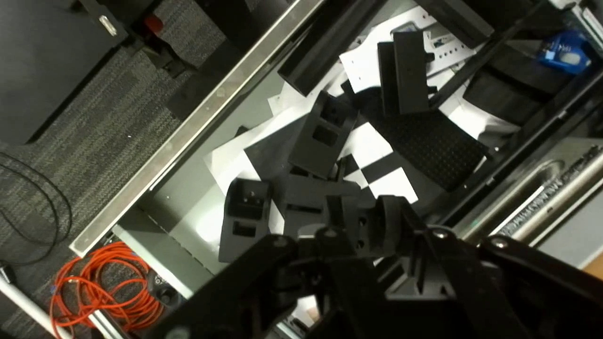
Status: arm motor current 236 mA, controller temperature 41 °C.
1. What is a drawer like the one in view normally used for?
Storing things
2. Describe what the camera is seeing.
A robot gripper is above an open metal drawer holding black parts and white pieces, with a coiled orange cable on the grey carpet beside it.
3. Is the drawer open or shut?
Open
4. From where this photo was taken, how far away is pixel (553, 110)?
346 mm from the camera.
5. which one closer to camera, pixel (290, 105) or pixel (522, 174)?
Pixel (522, 174) is in front.
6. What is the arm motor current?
The arm motor current is 236 mA.
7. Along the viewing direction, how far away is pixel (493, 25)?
Somewhere near 337 mm.
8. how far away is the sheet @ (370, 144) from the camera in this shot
About 387 mm.
